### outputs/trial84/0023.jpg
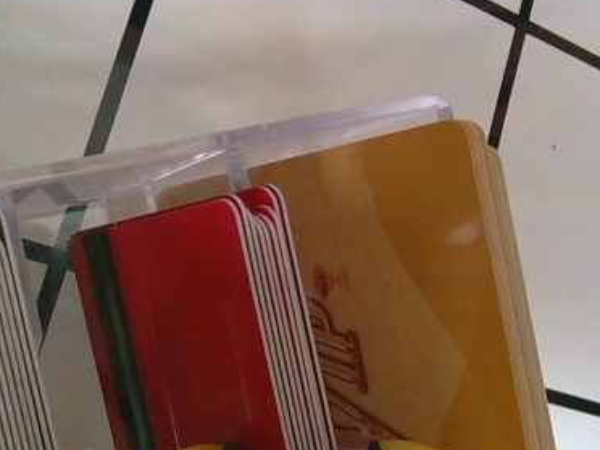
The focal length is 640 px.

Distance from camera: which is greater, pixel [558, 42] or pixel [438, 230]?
pixel [558, 42]
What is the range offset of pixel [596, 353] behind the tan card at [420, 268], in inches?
It's 4 inches farther away.
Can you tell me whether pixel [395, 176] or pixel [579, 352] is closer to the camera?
Pixel [395, 176] is nearer the lens.
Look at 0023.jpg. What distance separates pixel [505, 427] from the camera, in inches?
The depth is 4 inches.
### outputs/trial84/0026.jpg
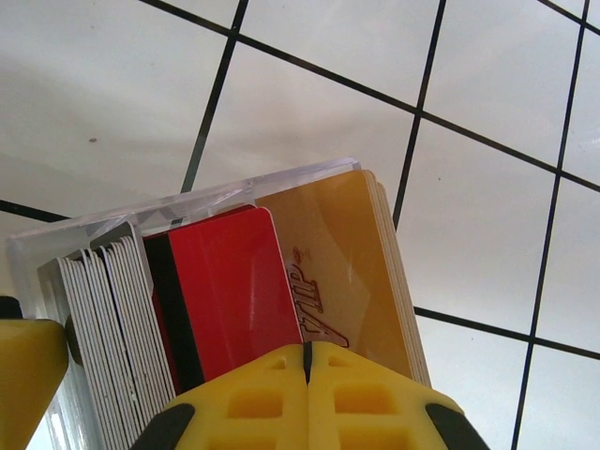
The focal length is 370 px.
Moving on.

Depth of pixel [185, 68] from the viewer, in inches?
It's about 6 inches away.
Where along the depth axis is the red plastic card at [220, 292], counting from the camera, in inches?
Its depth is about 4 inches.
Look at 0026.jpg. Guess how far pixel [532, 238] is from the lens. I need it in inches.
It's 8 inches away.
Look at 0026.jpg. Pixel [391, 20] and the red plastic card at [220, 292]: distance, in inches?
Close to 7 inches.
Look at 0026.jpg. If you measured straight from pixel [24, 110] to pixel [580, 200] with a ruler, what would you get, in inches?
Roughly 11 inches in a straight line.
